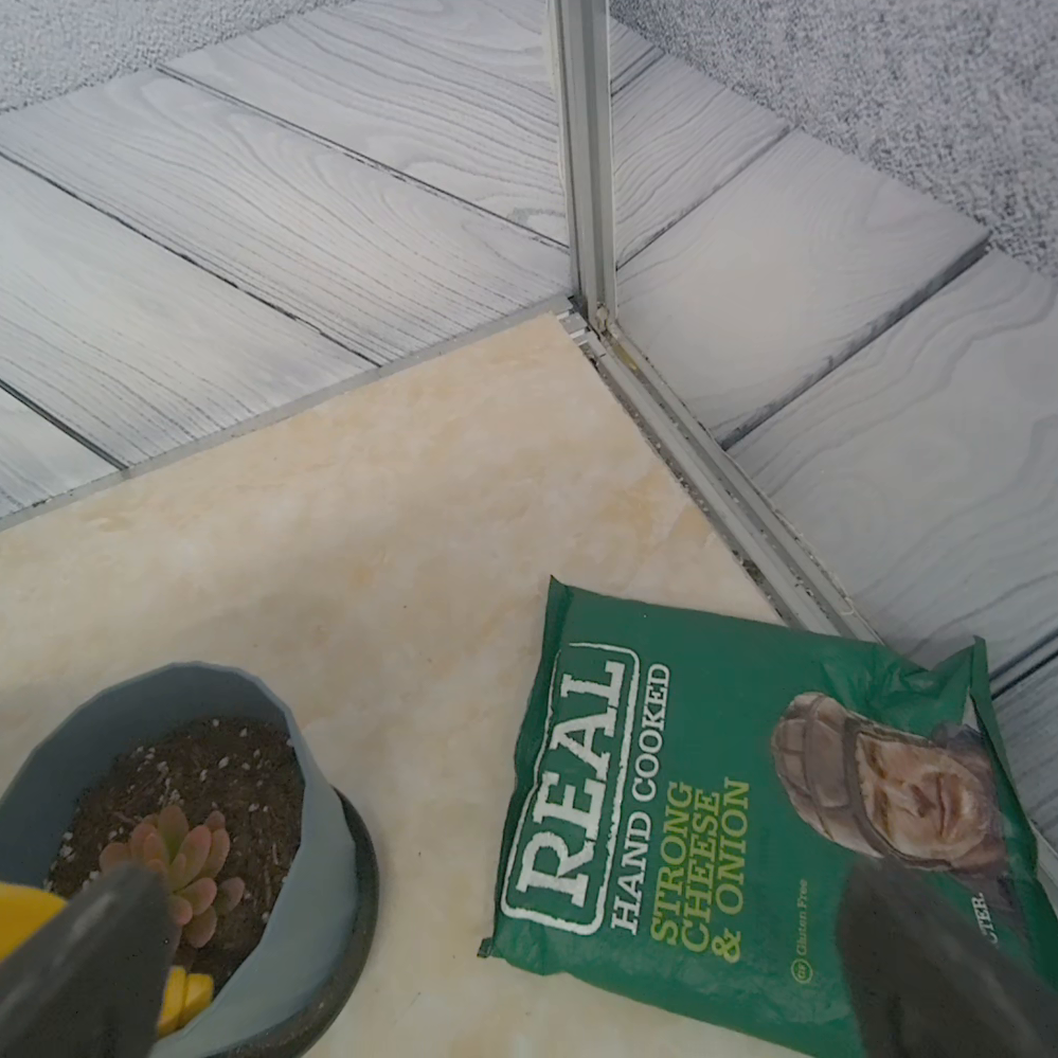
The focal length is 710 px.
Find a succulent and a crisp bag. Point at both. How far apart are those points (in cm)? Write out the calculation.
Succulent: at (208, 896), depth ≈ 27.6 cm
Crisp bag: at (737, 759), depth ≈ 35.0 cm
Difference in the image plane ≈ 23.1 cm
Depth difference = 35.0 - 27.6 = 7.4 cm
Straight-line distance = √(difference in the image plane² + depth difference²) = √(23.1² + 7.4²) = 24.3 cm
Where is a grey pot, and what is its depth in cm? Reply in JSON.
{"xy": [264, 1002], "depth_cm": 25.3}
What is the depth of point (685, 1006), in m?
0.30
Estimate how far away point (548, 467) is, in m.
0.52
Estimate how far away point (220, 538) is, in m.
0.52
